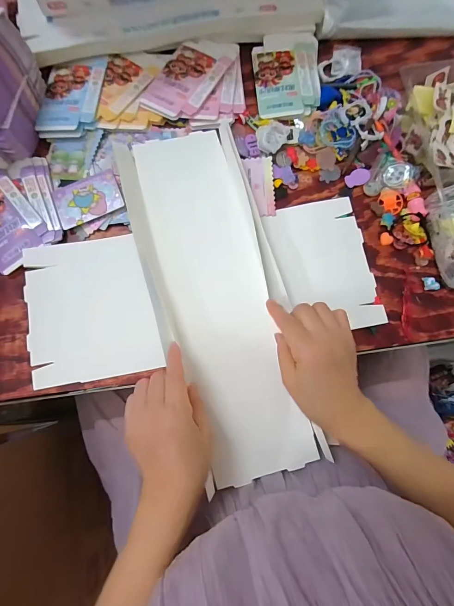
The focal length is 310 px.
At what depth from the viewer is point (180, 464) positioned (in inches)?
11.08

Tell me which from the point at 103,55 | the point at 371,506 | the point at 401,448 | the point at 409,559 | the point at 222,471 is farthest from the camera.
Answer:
the point at 103,55

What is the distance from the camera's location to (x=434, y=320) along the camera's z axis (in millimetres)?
404

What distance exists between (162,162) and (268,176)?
0.494 ft

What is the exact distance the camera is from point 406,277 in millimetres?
414

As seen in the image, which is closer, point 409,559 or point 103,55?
point 409,559

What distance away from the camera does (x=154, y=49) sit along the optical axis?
46.7 centimetres

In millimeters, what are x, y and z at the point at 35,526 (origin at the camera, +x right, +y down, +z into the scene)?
(-281, 328, 451)

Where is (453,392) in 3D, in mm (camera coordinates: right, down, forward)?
(441, 174, 599)

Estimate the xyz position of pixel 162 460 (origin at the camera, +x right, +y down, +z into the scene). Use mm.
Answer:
(-58, 143, 280)

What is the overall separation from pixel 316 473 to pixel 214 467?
0.12 m

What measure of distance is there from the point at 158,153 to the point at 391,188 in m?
0.33

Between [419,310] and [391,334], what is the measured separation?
0.05 meters

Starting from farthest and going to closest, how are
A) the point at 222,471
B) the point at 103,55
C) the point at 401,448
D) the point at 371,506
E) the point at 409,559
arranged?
the point at 103,55, the point at 222,471, the point at 401,448, the point at 371,506, the point at 409,559

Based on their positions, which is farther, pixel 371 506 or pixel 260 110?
pixel 260 110

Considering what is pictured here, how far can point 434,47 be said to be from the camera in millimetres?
495

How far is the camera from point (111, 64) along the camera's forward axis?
1.522 feet

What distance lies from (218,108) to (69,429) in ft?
1.86

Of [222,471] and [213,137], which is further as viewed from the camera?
[213,137]

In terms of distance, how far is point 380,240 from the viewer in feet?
1.40

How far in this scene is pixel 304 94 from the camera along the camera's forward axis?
0.45 m

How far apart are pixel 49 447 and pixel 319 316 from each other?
1.528 feet

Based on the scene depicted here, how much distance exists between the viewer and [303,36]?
1.572 ft
